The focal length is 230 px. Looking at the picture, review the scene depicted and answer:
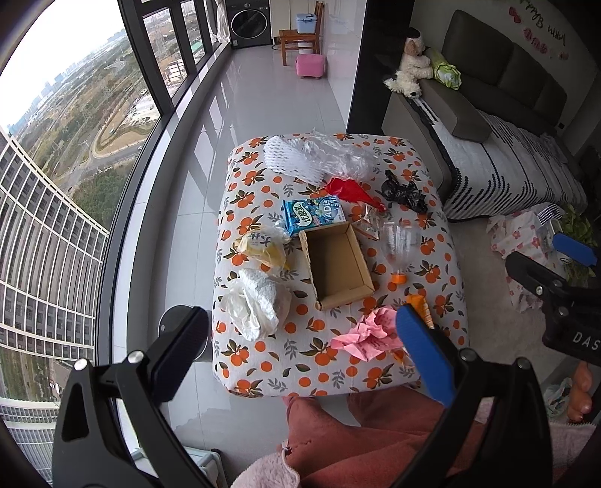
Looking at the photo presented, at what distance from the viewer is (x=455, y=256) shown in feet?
1.471

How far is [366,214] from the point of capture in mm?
426

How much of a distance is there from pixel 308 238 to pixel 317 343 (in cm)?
19.5

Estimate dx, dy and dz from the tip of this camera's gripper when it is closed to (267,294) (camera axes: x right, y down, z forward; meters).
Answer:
(-0.053, 0.043, 0.217)

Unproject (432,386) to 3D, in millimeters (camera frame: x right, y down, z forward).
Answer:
(53, 58, 69)

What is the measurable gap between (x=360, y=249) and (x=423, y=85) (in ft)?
4.021

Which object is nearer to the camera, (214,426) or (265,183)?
(265,183)

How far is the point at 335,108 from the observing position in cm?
165.8

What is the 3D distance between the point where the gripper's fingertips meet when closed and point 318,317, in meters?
0.284

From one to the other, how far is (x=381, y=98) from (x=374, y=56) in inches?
12.30

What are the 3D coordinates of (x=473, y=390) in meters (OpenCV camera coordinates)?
(0.057, 0.049, 0.048)

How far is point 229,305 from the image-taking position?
377mm

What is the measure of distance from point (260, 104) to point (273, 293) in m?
1.875

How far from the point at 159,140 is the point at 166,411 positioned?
1.680m

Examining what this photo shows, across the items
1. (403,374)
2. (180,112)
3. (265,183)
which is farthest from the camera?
(180,112)

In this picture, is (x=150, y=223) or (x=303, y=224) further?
(x=150, y=223)

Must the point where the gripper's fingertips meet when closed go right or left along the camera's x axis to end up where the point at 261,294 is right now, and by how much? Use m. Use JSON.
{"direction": "left", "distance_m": 0.063}

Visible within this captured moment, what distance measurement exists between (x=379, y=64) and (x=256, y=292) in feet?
4.456

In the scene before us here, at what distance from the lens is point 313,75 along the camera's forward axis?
5.988 feet

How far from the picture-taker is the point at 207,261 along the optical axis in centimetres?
111.8

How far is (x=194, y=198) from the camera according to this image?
1286 mm

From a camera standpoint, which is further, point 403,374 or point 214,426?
point 214,426

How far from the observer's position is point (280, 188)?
51.1cm

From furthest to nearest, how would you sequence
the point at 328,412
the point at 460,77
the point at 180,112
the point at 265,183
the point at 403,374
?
1. the point at 180,112
2. the point at 460,77
3. the point at 328,412
4. the point at 265,183
5. the point at 403,374

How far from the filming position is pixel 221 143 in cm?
148.8

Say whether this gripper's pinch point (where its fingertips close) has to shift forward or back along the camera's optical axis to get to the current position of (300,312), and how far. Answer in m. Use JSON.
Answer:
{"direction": "forward", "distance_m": 0.270}

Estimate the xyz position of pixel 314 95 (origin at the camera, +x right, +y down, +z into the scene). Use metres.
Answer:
(0.115, -1.331, 1.755)
